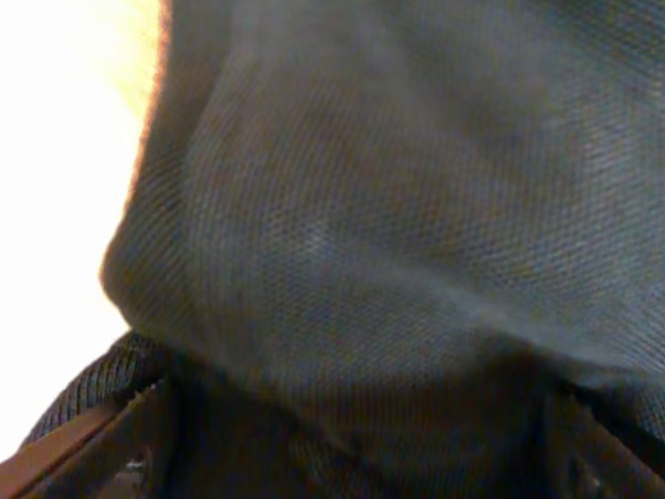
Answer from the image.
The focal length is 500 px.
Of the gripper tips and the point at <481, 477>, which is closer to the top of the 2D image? The gripper tips are closer to the top edge than the point at <481, 477>.
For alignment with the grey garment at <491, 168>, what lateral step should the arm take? Should be 1.9 cm right.
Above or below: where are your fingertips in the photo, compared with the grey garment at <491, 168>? The fingertips appear below the grey garment at <491, 168> in the photo.
